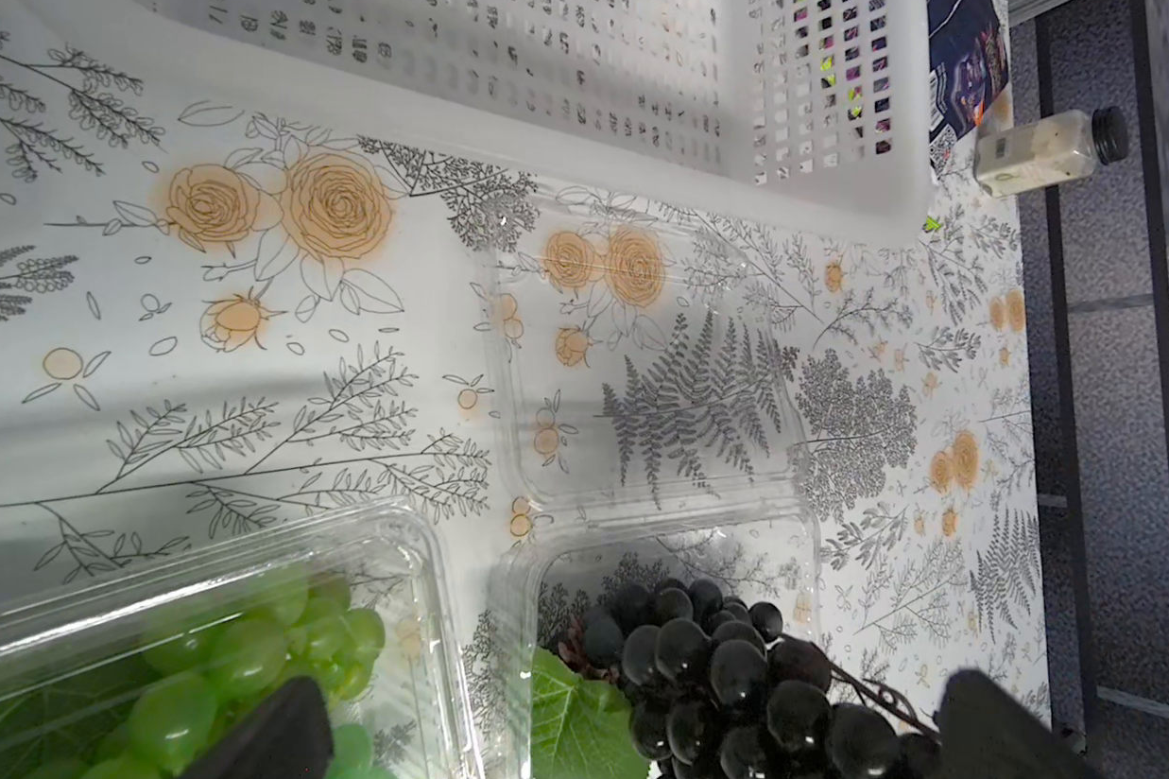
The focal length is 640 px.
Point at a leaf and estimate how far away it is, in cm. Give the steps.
Location: (588, 754)
Endpoints: (532, 724), (628, 727)
Size in pixels = √((628 - 532)² + (727 - 724)²) = 96 px
True size ≈ 3.9 cm
Depth = focal length · true size / size in pixels = 640 · 3.9 / 96 = 26.0 cm
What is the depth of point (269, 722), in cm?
8.2
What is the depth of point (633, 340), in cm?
30.9
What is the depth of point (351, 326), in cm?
23.0
